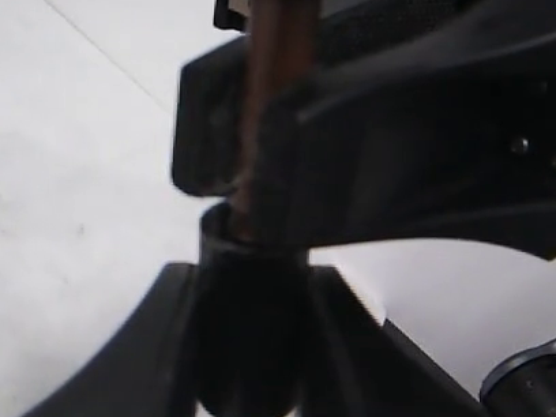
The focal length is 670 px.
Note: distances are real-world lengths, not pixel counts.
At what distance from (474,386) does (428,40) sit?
0.717 m

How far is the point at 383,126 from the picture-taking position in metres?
0.093

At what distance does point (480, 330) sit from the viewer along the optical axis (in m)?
0.729

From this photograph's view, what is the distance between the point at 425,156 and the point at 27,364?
1.102ft

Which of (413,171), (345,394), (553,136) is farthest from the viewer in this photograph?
(553,136)

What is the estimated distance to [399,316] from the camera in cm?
75.2

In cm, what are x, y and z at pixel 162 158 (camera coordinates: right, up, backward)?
(-12.0, 5.2, -69.5)

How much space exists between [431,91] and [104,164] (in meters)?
0.537

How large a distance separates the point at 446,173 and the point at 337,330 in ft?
0.116

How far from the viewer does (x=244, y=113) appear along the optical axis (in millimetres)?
91

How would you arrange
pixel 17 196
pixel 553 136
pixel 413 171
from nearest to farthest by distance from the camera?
pixel 413 171, pixel 553 136, pixel 17 196

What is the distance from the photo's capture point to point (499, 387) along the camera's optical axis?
0.468m

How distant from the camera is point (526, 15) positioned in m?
0.106

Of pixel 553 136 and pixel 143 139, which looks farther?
pixel 143 139

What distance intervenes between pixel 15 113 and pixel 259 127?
21.10 inches

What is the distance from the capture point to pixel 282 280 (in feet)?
0.341

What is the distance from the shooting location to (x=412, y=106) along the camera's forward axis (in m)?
0.097

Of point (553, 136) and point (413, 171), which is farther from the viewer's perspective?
point (553, 136)

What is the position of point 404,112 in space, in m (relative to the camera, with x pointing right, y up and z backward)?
(0.018, 0.014, -0.096)

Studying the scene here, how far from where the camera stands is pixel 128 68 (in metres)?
0.777

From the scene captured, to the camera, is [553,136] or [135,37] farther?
[135,37]

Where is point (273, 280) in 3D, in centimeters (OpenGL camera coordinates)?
(-0.1, -1.1, -10.3)

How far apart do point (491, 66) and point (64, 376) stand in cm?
35.4
